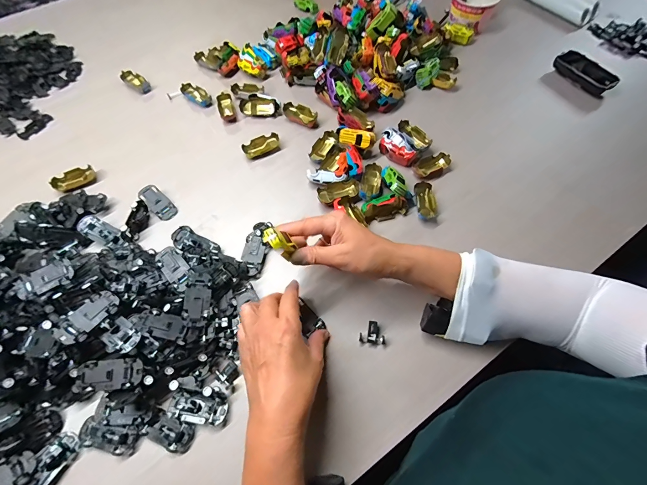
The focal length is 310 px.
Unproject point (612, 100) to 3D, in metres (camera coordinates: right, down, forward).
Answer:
(0.513, -0.252, 0.555)

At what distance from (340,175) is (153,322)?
322 mm

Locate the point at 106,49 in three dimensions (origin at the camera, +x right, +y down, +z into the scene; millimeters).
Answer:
(-483, -431, 694)

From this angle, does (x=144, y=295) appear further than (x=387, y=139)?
No

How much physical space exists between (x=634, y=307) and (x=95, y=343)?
55.7 centimetres

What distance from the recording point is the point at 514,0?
0.69 meters

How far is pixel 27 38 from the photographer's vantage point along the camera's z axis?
0.67 meters

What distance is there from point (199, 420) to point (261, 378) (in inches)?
4.48

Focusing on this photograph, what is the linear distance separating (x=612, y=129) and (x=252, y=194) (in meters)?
0.66

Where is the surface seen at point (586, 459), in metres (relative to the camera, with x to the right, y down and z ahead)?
(0.155, 0.128, 0.184)

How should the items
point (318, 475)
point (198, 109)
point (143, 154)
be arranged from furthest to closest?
point (198, 109), point (143, 154), point (318, 475)

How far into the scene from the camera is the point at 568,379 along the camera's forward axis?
24.6 cm

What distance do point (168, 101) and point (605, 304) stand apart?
728 millimetres

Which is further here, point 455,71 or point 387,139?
point 455,71

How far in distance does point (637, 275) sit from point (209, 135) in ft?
4.04

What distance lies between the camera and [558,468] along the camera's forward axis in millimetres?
188

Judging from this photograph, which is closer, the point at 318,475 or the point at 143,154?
the point at 318,475

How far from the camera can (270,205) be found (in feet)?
1.60

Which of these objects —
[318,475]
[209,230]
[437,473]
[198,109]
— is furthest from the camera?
[198,109]

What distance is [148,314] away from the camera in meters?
0.36

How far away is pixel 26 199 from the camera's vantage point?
0.50 meters

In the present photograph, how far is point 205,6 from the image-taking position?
79.8 cm

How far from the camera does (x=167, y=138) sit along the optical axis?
55.8 cm
